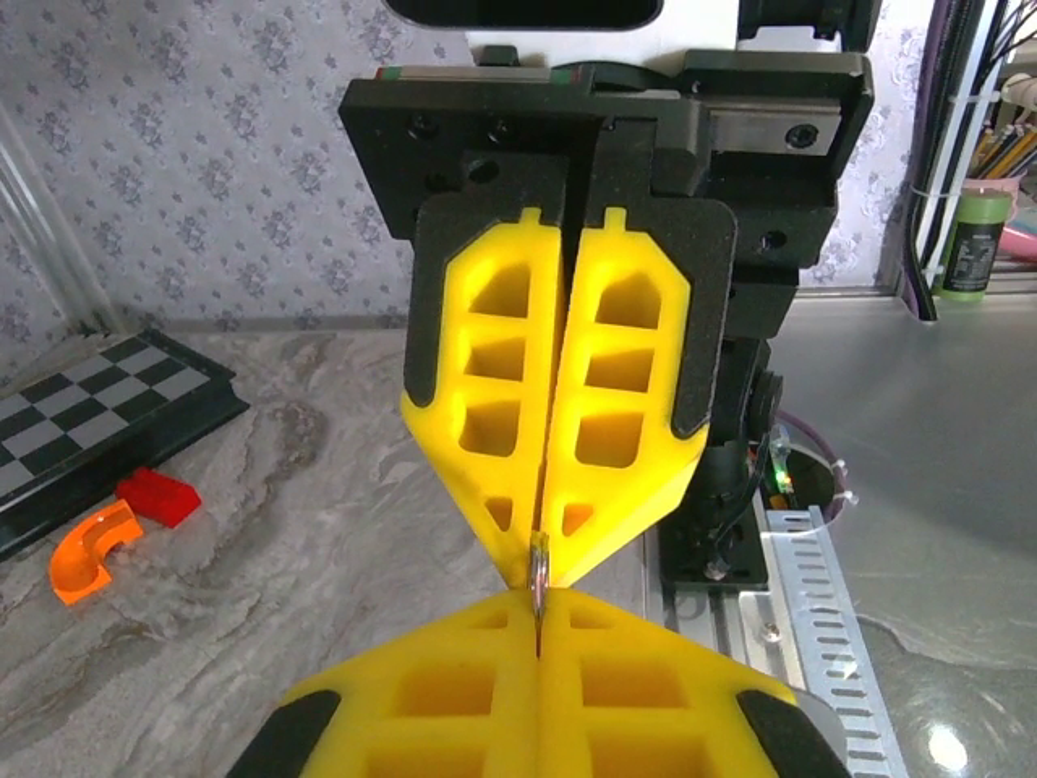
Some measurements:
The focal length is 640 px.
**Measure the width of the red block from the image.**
~1.3 inches.

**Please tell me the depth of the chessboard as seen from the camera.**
~23.1 inches.

